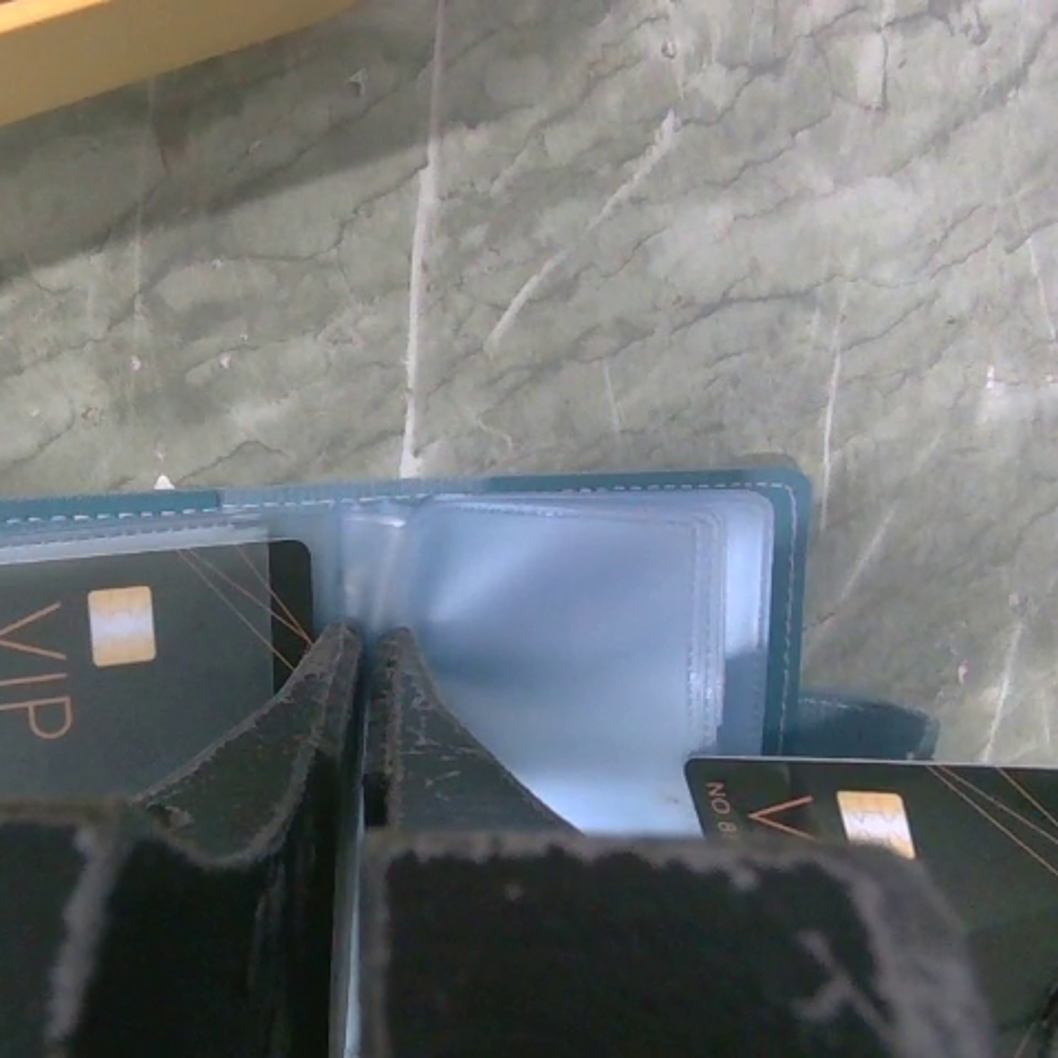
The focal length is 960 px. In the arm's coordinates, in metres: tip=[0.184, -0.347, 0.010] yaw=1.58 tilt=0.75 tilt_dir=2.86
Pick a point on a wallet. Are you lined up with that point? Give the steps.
Wallet: at (591, 594)
Going straight down, the gripper lands at: (364, 636)
Gap right in the image ≈ 0.033 m
Gap up in the image ≈ 0.009 m
Image right, in the arm's axes = (cos(yaw), sin(yaw)) = (cos(1.58), sin(1.58)) = (-0.009, 1.000)
Image up, in the arm's axes = (-sin(yaw), cos(yaw)) = (-1.000, -0.009)
Move = gap right × image right + gap up × image up = 0.033 × (-0.009, 1.000) + 0.009 × (-1.000, -0.009) = (-0.009, 0.033) m
Target = tip + move = (0.184, -0.347) + (-0.009, 0.033) = (0.175, -0.314) m
Length of the move = √((-0.009)² + 0.033²) = 0.034 m
Lined up (within 0.02 m)? 0.034 ≥ 0.02, so no
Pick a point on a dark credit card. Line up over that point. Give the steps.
Dark credit card: at (100, 660)
Going straight down, the gripper lands at: (364, 636)
Gap right in the image ≈ -0.040 m
Gap up in the image ≈ 0.002 m
Image right, in the arm's axes = (cos(yaw), sin(yaw)) = (cos(1.58), sin(1.58)) = (-0.009, 1.000)
Image up, in the arm's axes = (-sin(yaw), cos(yaw)) = (-1.000, -0.009)
Move = gap right × image right + gap up × image up = -0.040 × (-0.009, 1.000) + 0.002 × (-1.000, -0.009) = (-0.002, -0.040) m
Target = tip + move = (0.184, -0.347) + (-0.002, -0.040) = (0.182, -0.387) m
Length of the move = √((-0.002)² + (-0.040)²) = 0.040 m
Lined up before the move (within 0.02 m)? 0.040 ≥ 0.02, so no
